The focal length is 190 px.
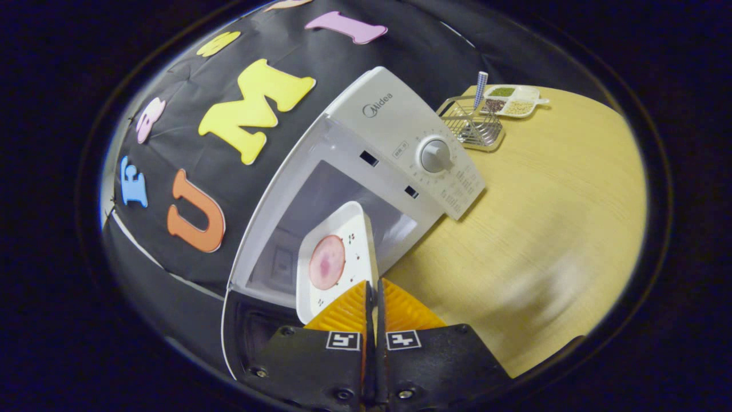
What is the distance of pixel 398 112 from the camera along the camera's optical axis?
15.3 cm

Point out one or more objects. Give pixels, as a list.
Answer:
- plate (334, 261)

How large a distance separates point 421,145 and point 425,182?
0.053 metres

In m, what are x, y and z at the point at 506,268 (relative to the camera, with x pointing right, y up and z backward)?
(0.186, -0.086, -0.176)

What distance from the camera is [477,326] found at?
0.525ft

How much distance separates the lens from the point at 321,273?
0.233 metres

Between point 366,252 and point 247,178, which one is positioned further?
point 247,178

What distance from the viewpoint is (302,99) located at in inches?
17.65

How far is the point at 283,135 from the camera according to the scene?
0.496m

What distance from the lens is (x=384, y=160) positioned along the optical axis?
0.653 feet

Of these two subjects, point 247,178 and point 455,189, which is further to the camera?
point 247,178

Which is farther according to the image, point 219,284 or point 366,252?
point 219,284

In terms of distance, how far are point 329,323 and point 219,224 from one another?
738 millimetres

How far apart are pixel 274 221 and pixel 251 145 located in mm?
460

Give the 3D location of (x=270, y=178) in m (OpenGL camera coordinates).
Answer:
(-0.325, 0.126, -0.554)

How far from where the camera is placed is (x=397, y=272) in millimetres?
323

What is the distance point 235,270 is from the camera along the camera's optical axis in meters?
0.229

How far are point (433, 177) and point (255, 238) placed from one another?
0.248 metres
